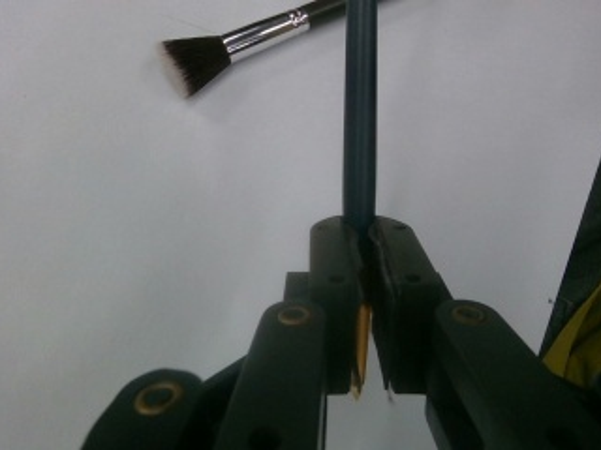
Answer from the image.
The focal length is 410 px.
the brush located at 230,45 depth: 19.8 centimetres
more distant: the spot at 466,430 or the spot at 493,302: the spot at 493,302
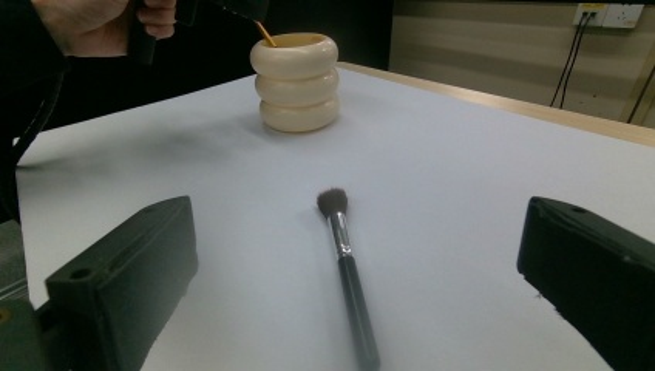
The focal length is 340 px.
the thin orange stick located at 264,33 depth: 39.5 centimetres
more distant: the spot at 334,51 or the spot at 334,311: the spot at 334,51
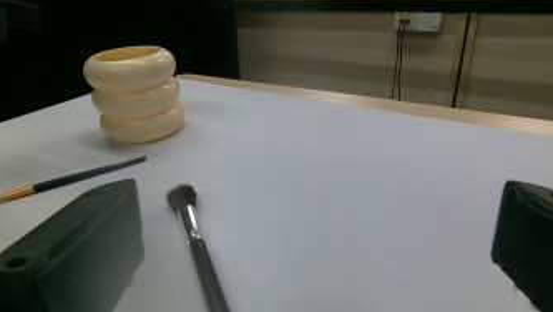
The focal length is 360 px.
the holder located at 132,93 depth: 40.5 centimetres
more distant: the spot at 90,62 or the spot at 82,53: the spot at 82,53
